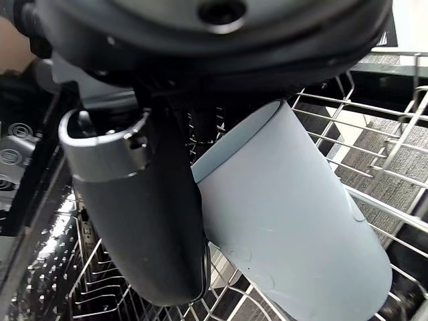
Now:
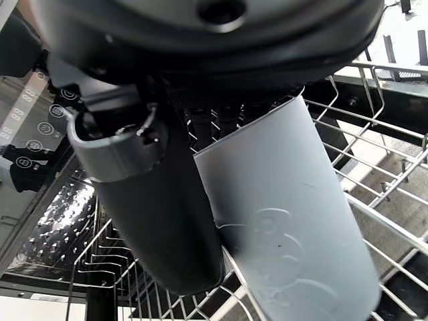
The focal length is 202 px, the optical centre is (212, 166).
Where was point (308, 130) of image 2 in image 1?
moved
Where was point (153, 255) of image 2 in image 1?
on the gripper
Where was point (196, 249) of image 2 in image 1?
on the gripper
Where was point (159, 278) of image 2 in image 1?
on the gripper
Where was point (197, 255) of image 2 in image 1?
on the gripper
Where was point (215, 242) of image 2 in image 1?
on the gripper
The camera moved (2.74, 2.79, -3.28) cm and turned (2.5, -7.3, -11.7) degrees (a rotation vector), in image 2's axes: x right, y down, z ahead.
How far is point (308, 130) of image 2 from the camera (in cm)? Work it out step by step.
Match in image 1: it moved, so can't triangulate
Estimated depth ≈ 8.4 cm
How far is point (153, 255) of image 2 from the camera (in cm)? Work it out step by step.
Match in image 1: it moves with the camera, so can't triangulate
Estimated depth ≈ 7.4 cm
